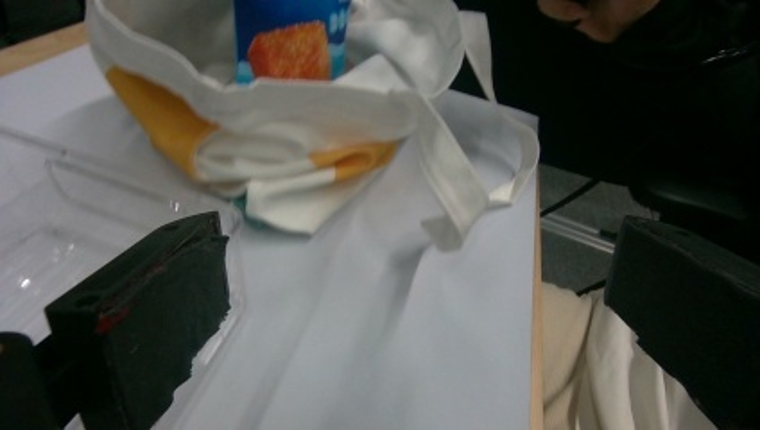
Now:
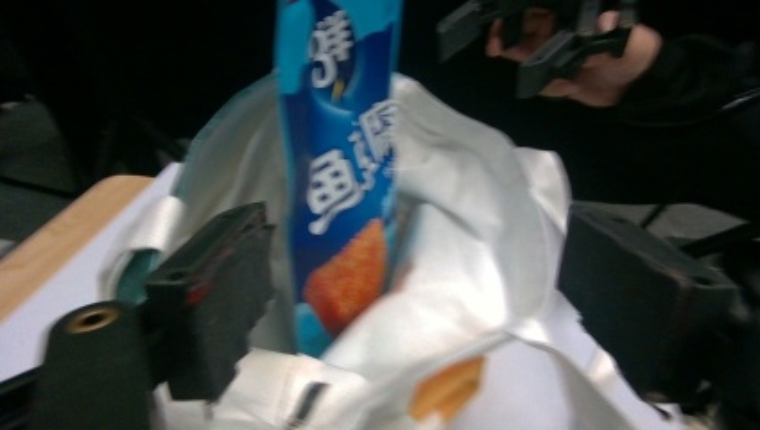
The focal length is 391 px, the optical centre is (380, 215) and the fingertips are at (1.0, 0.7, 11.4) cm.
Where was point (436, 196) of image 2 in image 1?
[388, 49]
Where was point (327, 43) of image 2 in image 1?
out of view
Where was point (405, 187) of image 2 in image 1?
[364, 38]
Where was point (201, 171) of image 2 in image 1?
out of view
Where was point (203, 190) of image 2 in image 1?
out of view
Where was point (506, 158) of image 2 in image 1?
[451, 24]
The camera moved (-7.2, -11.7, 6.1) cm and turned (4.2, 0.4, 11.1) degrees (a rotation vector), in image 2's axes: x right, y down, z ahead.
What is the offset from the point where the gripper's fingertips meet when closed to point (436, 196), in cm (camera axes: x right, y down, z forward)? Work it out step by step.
In image 1: (388, 49)
Lens distortion: small
Without the rotation = (388, 49) rotated by (-4.2, -0.4, -11.1) degrees = (357, 83)
Disparity in y = 83 - 196 = -113 px
Pixels from centre = 83 - 215 = -132 px
Depth = (focal length × move down - pixels from centre × move ahead) / disparity = (391 × (-11.7) - (-132) × 6.1) / (-113) = (-4574.7 - (-805.2)) / (-113) = -3769.5 / (-113) = 33.4 cm
Right of the camera = (x - centre x) × depth / focal length = (436 - 380) × 33.4 / 391 = 4.8 cm
Down from the camera = (y - centre y) × depth / focal length = (196 - 215) × 33.4 / 391 = -1.6 cm
From the fingertips = (right, down, depth) - fingertips = (4.8, -1.6, 33.4) - (1.0, 0.7, 11.4) = (3.8, -2.3, 22.0) cm
Between the fingers? no
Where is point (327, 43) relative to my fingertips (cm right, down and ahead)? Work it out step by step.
In image 1: out of view, so can't triangulate
Depth ≈ 17.8 cm
Right of the camera = (x - centre x) × depth / focal length = (327 - 380) × 17.8 / 391 = -2.4 cm
Down from the camera = (y - centre y) × depth / focal length = (43 - 215) × 17.8 / 391 = -7.8 cm
From the fingertips = (right, down, depth) - fingertips = (-2.4, -7.8, 17.8) - (1.0, 0.7, 11.4) = (-3.4, -8.5, 6.4) cm
Between the fingers? no
